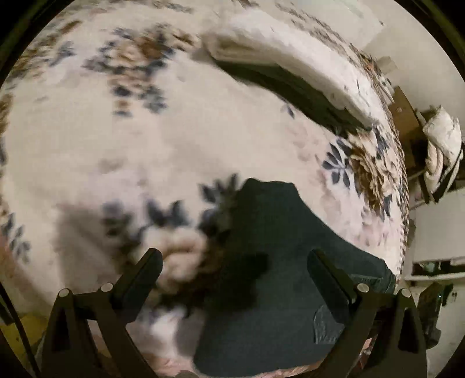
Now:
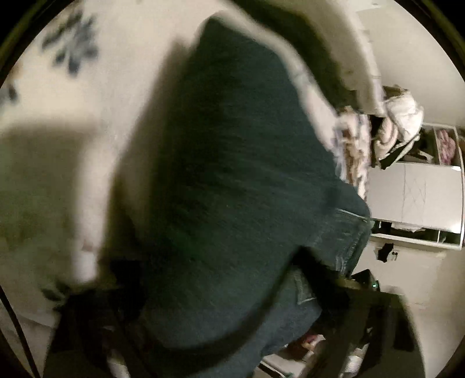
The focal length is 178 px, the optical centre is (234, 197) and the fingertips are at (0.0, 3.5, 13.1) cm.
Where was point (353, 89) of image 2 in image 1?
[344, 107]
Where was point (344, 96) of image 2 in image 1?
[345, 118]
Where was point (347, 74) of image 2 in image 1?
[332, 97]
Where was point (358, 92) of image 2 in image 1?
[347, 108]
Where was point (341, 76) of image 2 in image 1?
[330, 101]
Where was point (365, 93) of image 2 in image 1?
[351, 106]
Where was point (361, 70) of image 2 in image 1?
[333, 88]
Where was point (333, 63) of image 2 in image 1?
[318, 93]
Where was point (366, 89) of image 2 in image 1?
[349, 102]
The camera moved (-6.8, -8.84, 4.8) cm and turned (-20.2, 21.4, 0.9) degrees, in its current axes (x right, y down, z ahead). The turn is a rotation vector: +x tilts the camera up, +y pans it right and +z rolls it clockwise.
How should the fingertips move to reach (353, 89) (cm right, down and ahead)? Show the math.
Same point in image 1: (344, 107)
Lens distortion: too large to triangulate
Estimated depth: about 17.0 cm
Right of the camera: about 16.2 cm
Down from the camera: about -14.7 cm
From the fingertips = (right, down, depth) - fingertips = (16.2, -14.7, 17.0) - (0.0, 3.5, 13.1) = (16.2, -18.2, 3.9) cm
If I closed now, would that point be between the fingertips? no
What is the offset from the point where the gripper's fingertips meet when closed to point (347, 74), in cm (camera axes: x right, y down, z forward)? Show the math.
Same point in image 1: (332, 97)
Lens distortion: too large to triangulate
Estimated depth: about 14.7 cm
Right of the camera: about 14.0 cm
Down from the camera: about -15.3 cm
From the fingertips = (right, down, depth) - fingertips = (14.0, -15.3, 14.7) - (0.0, 3.5, 13.1) = (14.0, -18.8, 1.6) cm
If I closed now, would that point be between the fingertips? no
